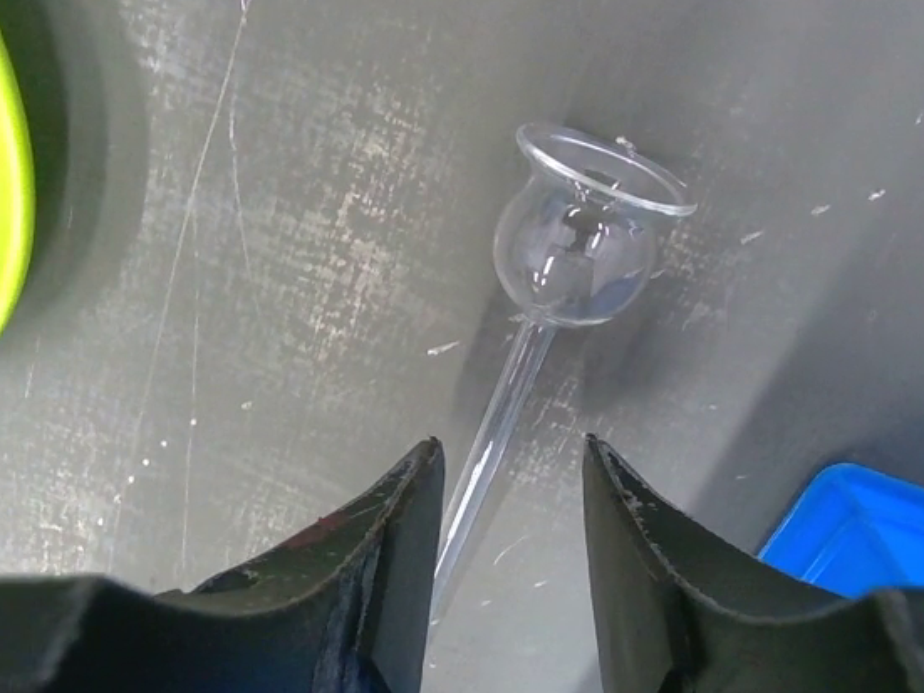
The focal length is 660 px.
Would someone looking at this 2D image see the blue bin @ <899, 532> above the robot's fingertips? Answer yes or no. no
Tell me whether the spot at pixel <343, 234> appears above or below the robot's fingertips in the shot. above
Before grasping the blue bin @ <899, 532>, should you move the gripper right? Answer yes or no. yes
